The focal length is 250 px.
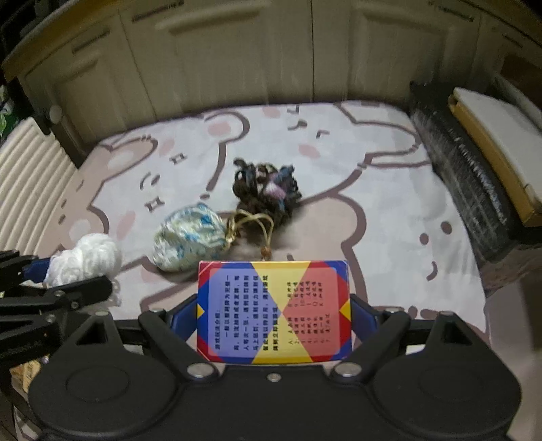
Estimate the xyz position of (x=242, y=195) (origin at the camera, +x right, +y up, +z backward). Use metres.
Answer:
(-0.037, 0.043, -0.268)

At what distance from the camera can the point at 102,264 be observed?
0.15 metres

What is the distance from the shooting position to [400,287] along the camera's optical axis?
247 millimetres

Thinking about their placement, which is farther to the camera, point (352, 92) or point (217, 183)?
point (352, 92)

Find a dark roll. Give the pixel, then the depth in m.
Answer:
(464, 170), 0.264 m

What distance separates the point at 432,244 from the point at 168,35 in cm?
55.0

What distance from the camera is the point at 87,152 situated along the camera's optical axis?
52.3cm

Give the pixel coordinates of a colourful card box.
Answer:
(275, 311)

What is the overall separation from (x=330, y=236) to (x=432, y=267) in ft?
0.43

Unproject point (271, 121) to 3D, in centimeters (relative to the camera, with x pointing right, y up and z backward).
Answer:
(-0.9, 20.5, -42.3)

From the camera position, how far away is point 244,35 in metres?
0.34

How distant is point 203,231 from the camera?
26.4 cm

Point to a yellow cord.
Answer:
(252,222)

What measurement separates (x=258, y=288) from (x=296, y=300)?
20 millimetres

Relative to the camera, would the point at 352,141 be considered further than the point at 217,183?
Yes

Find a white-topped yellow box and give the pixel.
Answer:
[494,135]

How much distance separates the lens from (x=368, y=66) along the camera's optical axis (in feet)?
1.25

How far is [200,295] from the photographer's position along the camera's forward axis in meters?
0.12

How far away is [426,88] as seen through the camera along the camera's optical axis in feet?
1.17

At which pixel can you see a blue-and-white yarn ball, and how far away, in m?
(190,236), 0.259 m

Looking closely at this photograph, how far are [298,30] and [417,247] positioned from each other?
40.1 centimetres

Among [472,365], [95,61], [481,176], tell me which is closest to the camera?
[472,365]
